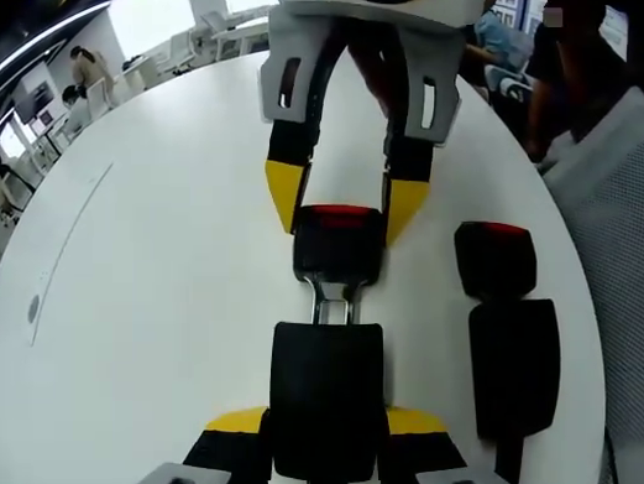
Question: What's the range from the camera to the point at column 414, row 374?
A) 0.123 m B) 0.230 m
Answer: A

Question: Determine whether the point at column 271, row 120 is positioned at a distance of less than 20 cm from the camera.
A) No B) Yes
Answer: B

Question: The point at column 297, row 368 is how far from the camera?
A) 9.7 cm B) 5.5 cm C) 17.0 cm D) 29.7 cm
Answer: A

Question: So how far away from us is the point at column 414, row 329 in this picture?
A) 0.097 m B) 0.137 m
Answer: B

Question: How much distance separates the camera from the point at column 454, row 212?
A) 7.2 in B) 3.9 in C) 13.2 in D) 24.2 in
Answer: A

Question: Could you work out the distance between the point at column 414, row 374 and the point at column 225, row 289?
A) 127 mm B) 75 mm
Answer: A

